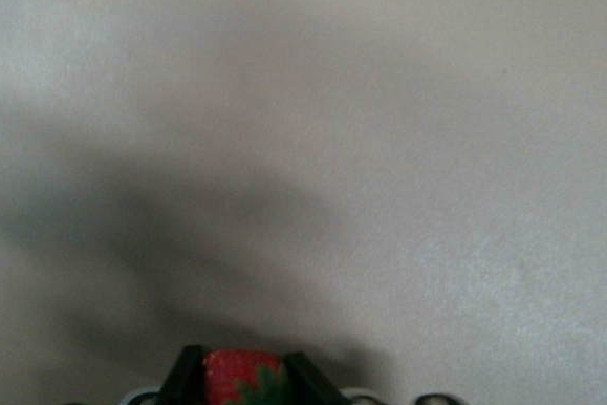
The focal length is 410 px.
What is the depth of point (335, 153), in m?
0.15
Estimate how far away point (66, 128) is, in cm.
16.8
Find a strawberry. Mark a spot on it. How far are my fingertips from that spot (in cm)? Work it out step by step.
Where the fingertips would meet: at (247, 365), depth ≈ 16.4 cm
Strawberry: at (242, 397), depth ≈ 12.6 cm
Ahead = object depth − fingertip depth = 12.6 − 16.4 = -3.8 cm
Right of the fingertips ≈ 0.1 cm
Down from the fingertips ≈ -0.4 cm
Total distance = √(ahead² + right² + down²) = √((-3.8)² + 0.1² + (-0.4)²) = 3.8 cm
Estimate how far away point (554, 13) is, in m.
0.14
